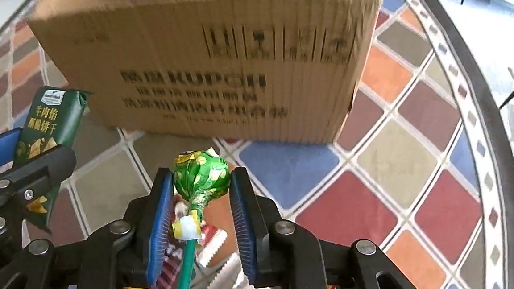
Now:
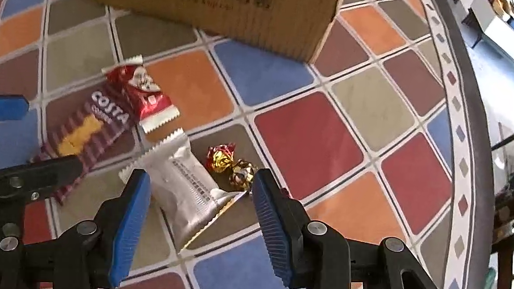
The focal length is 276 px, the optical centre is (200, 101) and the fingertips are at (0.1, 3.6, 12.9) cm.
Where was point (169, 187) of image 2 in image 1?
out of view
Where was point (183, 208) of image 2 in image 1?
out of view
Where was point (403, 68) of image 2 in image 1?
[417, 107]
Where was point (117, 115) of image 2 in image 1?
[172, 252]
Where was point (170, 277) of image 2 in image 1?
out of view
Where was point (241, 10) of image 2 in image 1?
[258, 122]
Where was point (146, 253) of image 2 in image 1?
out of view
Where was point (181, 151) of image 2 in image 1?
[241, 276]
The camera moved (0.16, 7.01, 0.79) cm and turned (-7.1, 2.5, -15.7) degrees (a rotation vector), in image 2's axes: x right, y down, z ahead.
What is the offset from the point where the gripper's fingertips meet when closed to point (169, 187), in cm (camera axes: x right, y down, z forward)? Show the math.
In image 1: out of view, so can't triangulate
Depth ≈ 14.4 cm
Right of the camera ≈ -1.7 cm
Down from the camera ≈ 4.7 cm
From the fingertips = (right, down, depth) - fingertips = (-1.7, 4.7, 14.4) - (0.1, 3.6, 12.9) = (-1.8, 1.1, 1.5) cm
Is that point where the fingertips would close? maybe
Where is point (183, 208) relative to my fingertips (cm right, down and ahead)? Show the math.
In image 1: out of view, so can't triangulate
Depth ≈ 13.6 cm
Right of the camera ≈ -0.9 cm
Down from the camera ≈ 5.6 cm
From the fingertips = (right, down, depth) - fingertips = (-0.9, 5.6, 13.6) - (0.1, 3.6, 12.9) = (-1.0, 2.0, 0.7) cm
Is that point where the fingertips would close? no
